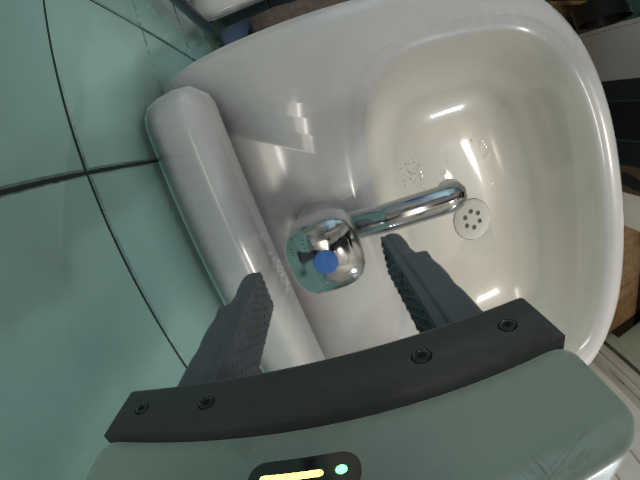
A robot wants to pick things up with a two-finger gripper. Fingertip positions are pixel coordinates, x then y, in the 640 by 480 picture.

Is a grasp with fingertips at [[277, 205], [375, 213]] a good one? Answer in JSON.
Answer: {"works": false, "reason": "slips"}

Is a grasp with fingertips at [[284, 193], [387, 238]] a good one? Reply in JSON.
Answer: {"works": false, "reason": "slips"}

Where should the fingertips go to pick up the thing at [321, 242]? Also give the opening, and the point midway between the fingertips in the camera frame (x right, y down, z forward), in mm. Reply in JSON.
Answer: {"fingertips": [[278, 261], [372, 228]], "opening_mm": 71, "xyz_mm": [3, 4, 232]}

